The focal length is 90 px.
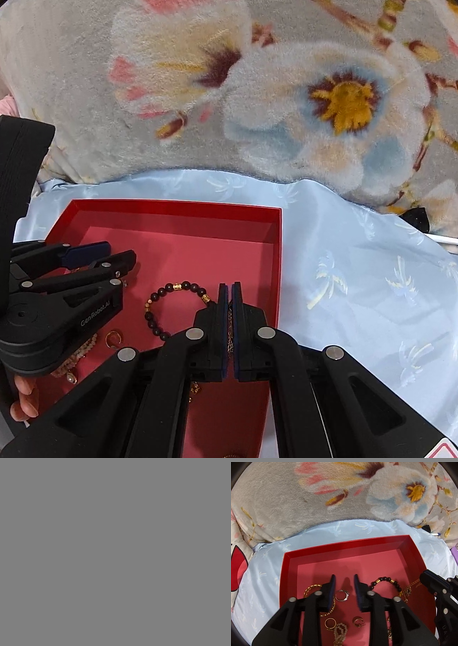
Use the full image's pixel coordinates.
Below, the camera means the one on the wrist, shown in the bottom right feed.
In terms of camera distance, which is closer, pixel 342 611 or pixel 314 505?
pixel 342 611

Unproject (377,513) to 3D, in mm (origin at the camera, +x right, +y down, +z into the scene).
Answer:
(87, -107, 203)

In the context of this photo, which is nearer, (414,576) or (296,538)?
(414,576)

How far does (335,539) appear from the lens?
212mm

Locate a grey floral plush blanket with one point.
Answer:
(330,497)

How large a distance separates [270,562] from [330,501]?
22.7cm

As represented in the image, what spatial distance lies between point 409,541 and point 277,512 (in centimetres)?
32.2

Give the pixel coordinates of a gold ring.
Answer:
(330, 623)

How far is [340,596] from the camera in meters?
0.136

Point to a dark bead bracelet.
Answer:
(385, 581)

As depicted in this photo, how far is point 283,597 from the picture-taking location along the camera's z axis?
0.097 meters

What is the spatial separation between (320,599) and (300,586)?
0.318 feet

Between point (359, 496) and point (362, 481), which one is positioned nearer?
point (362, 481)

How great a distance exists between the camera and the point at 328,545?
5.29 inches

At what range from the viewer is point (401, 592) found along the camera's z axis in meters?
0.126

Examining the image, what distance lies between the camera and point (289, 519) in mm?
191

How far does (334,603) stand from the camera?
0.419 ft

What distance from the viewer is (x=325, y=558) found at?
16.3 centimetres

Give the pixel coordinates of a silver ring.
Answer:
(342,595)

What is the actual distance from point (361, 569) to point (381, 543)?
0.060 meters

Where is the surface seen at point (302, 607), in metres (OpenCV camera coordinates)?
(-0.039, 0.050, 0.063)

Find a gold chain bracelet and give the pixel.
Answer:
[310, 588]

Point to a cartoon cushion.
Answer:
(237, 569)
